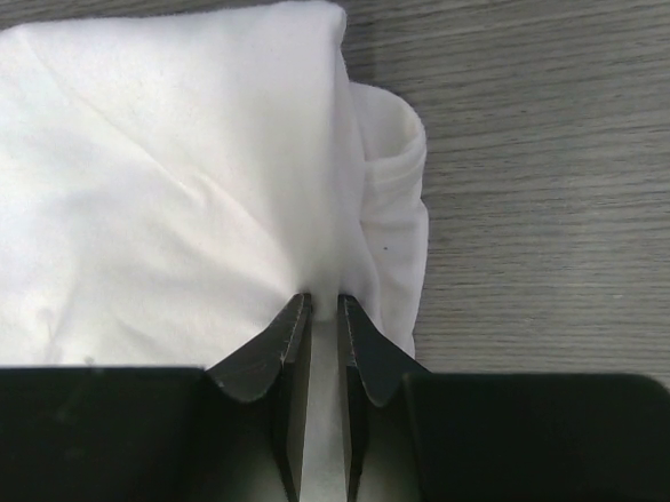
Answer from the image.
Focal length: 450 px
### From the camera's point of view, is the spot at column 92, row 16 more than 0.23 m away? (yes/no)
No.

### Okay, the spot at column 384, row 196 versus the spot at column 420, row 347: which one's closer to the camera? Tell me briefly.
Looks like the spot at column 384, row 196.

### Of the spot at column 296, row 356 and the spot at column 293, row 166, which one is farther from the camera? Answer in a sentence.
The spot at column 293, row 166 lies farther out.

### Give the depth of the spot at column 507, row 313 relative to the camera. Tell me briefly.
0.145 m.

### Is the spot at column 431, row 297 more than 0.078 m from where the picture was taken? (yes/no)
Yes.

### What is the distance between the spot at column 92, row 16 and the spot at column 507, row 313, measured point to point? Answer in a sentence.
I get 0.169 m.

